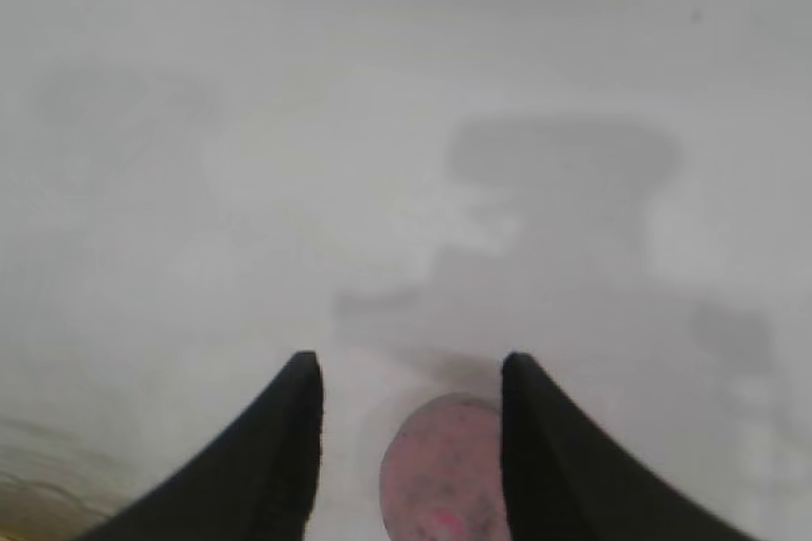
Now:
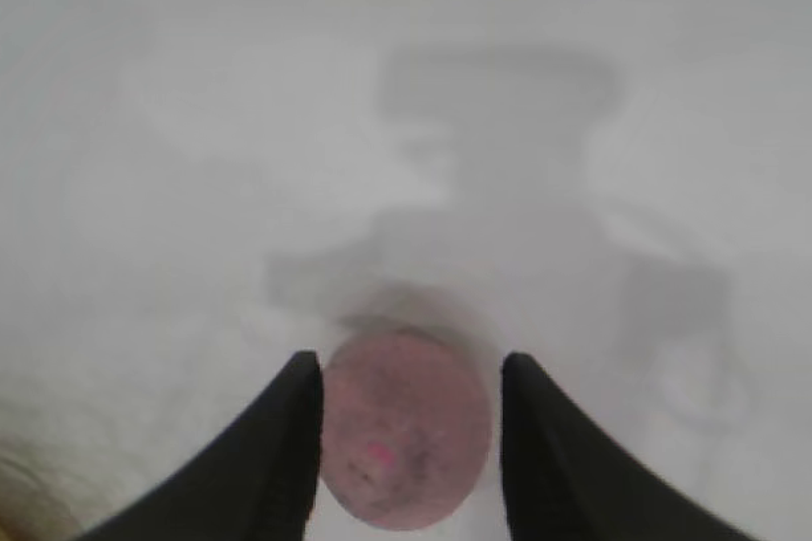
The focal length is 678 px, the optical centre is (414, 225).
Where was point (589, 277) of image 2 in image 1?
[648, 354]
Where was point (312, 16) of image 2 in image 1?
[388, 113]
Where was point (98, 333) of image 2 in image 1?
[189, 396]
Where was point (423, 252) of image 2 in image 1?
[487, 327]
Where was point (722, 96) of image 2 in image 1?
[772, 183]
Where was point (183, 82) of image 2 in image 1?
[274, 172]
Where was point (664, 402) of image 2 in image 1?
[726, 481]
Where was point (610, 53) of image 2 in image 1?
[662, 144]
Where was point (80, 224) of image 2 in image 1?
[179, 296]
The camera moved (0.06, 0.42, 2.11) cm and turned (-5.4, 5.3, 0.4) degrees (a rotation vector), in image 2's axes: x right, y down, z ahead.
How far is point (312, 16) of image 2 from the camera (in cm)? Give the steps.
Same point in image 1: (388, 113)
Lens distortion: small
Corrected for the turn = (388, 113) rotated by (5.4, -5.3, -0.4) degrees = (323, 45)
Disparity in y = 45 - 16 = 29 px
Pixels from centre = 45 - 225 = -180 px
Depth = (focal length × move down - pixels from centre × move ahead) / disparity = (678 × 0.42 - (-180) × 2.11) / 29 = (284.76 - (-379.8)) / 29 = 664.56 / 29 = 22.9 cm
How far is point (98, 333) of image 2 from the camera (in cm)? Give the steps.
Same point in image 1: (189, 396)
Lens distortion: small
Corrected for the turn = (189, 396) rotated by (5.4, -5.3, -0.4) degrees = (123, 336)
Disparity in x = 123 - 98 = 25 px
Pixels from centre = 123 - 414 = -291 px
Depth = (focal length × move right - pixels from centre × move ahead) / disparity = (678 × 0.06 - (-291) × 2.11) / 25 = (40.68 - (-614.01)) / 25 = 654.69 / 25 = 26.2 cm
